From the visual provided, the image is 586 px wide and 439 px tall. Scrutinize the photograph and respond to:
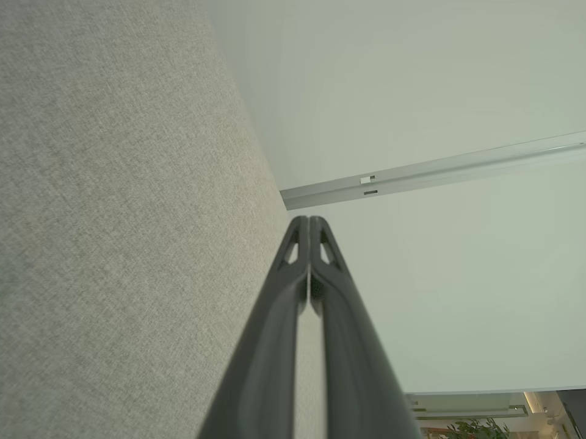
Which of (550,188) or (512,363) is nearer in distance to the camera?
(550,188)

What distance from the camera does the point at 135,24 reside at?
203 millimetres

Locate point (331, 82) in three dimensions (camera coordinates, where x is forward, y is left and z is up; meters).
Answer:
(0.614, -0.081, 0.292)

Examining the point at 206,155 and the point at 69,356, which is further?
the point at 206,155

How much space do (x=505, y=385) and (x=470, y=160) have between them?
0.99m

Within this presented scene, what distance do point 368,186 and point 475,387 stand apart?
99.4cm

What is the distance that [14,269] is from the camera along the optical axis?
12.1 cm

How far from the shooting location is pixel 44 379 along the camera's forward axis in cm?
12.7

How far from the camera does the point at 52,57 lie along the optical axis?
145 millimetres

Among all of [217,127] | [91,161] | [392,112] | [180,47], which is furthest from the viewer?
[392,112]

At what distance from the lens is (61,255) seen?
139 millimetres

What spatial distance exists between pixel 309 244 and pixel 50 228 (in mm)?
128

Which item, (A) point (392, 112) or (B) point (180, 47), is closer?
(B) point (180, 47)

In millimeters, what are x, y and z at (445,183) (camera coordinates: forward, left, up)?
(710, -372, 89)

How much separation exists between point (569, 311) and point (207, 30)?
120.9cm

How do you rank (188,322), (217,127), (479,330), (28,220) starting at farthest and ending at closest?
(479,330) → (217,127) → (188,322) → (28,220)

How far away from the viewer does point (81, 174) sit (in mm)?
152

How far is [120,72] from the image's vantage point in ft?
0.60

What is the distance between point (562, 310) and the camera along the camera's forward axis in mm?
881

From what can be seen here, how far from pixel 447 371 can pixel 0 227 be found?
134.9cm

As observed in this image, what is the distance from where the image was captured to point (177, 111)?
23.4 cm

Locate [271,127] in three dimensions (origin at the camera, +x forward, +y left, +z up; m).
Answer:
(0.690, 0.050, 0.217)

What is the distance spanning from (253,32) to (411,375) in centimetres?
126.2
